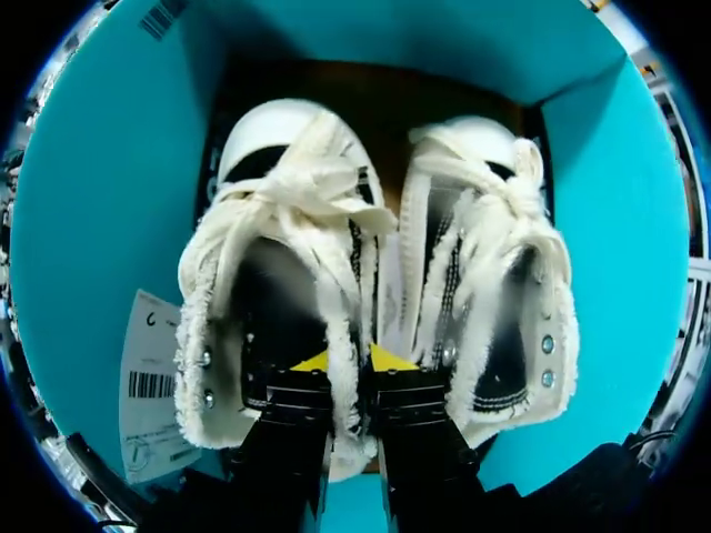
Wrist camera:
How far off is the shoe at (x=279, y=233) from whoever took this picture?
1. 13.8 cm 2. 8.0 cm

2. 8.0 cm

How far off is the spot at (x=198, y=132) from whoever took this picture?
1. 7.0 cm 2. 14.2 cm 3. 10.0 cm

3. 10.0 cm

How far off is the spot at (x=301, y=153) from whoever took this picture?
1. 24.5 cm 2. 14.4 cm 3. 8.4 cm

3. 8.4 cm

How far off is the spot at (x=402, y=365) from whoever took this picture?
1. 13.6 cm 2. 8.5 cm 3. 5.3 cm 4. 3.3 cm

2. 8.5 cm

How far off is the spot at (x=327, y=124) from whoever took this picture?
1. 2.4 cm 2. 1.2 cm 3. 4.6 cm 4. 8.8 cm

4. 8.8 cm

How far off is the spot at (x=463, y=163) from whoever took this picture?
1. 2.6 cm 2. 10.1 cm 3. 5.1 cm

2. 10.1 cm

